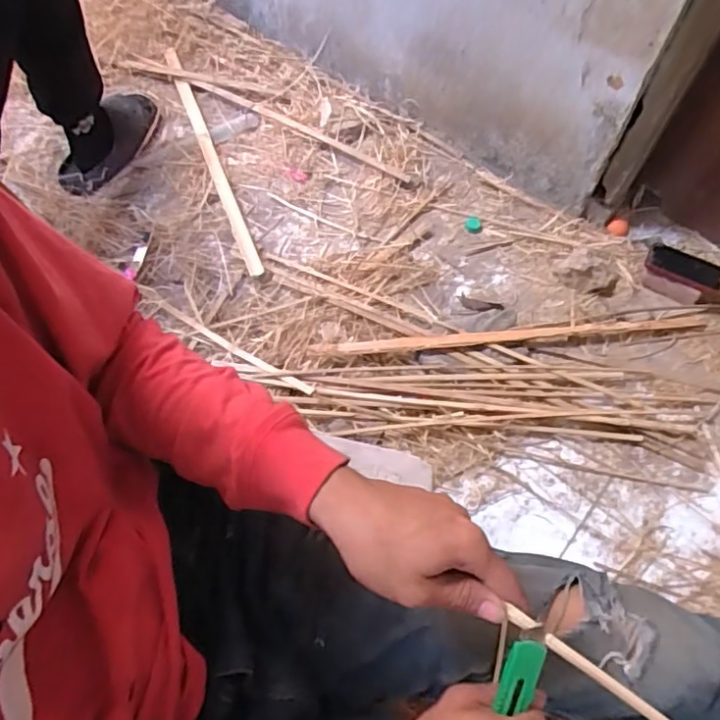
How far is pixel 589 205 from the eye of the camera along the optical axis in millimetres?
1142

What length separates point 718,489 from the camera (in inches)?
36.14

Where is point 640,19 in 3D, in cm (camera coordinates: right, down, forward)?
(40.7, -49.5, 84.4)

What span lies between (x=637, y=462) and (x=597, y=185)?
529 millimetres

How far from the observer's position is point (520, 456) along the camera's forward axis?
3.082ft

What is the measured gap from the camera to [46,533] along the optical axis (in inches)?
13.62

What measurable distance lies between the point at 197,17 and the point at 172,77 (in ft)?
0.66

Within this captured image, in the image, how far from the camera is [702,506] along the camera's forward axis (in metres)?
0.91

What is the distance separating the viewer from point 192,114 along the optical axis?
1.32 metres

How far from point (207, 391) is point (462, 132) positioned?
981 millimetres

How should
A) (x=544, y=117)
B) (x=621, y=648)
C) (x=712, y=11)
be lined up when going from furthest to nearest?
(x=544, y=117)
(x=712, y=11)
(x=621, y=648)

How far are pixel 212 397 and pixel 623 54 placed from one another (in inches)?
33.72

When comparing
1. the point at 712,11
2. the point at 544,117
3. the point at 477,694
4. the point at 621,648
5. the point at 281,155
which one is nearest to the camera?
the point at 477,694

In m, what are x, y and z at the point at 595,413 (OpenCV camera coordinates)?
(0.385, 0.087, 0.947)

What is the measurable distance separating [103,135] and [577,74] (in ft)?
2.97

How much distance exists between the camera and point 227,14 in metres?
1.42

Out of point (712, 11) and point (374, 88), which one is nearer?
point (712, 11)

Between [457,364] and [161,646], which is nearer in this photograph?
[161,646]

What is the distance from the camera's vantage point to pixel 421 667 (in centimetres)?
50.9

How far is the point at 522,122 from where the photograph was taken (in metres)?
1.10

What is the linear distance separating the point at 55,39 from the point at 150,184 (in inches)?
11.50

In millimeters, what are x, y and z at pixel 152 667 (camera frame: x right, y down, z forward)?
(-137, 204, 384)

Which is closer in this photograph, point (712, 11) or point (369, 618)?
point (369, 618)
